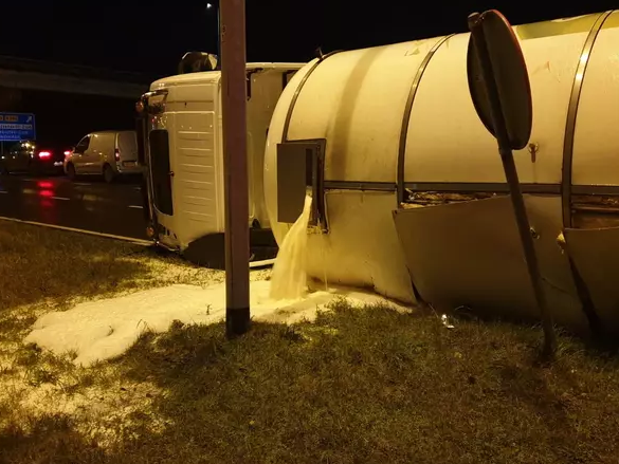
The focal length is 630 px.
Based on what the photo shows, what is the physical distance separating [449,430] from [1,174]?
32.0 m

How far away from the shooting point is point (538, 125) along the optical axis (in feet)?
13.8

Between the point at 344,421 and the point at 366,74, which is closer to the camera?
the point at 344,421

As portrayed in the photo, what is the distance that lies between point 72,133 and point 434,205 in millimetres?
52908

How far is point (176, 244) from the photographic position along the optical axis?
847 centimetres

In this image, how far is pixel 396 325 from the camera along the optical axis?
4.83 metres

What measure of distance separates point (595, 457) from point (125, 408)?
2770 millimetres

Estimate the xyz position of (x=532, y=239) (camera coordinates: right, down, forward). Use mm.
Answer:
(1478, 49, 4115)

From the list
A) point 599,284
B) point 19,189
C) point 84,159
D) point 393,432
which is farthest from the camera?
point 84,159

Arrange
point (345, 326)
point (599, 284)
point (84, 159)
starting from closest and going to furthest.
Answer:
point (599, 284)
point (345, 326)
point (84, 159)

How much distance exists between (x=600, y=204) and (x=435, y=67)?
182cm

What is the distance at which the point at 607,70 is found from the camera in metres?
4.02

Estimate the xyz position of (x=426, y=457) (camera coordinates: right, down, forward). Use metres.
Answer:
(0.60, 1.14, 3.16)

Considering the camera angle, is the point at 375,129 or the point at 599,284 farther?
the point at 375,129

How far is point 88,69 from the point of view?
142ft

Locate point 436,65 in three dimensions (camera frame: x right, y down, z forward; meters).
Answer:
(1.03, -1.35, 5.07)

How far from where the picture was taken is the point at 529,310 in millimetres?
4598

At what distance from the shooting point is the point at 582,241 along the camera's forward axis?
3.95m

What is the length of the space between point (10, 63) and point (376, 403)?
4210 cm

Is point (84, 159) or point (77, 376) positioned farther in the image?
point (84, 159)

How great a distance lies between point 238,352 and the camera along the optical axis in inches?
178

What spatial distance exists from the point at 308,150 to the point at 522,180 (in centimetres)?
214

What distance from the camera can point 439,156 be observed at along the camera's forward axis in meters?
4.75
